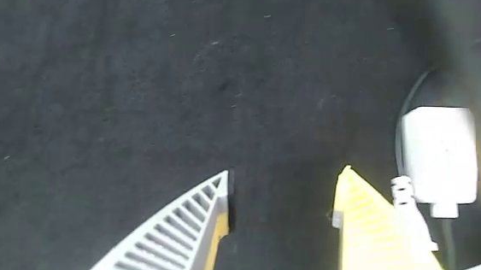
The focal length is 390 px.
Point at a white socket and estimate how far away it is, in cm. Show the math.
Pixel: (439, 153)
Opposite edges: (437, 107), (442, 218)
Size in the image = sqrt((442 - 437)**2 + (218 - 107)**2) = 111 px
Real size ~ 5.6 cm
Distance from the camera = focal length * real size / size in the image = 390 * 5.6 / 111 = 19.7 cm
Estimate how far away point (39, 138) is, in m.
0.20
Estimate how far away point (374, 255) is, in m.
0.09
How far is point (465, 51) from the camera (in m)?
0.23
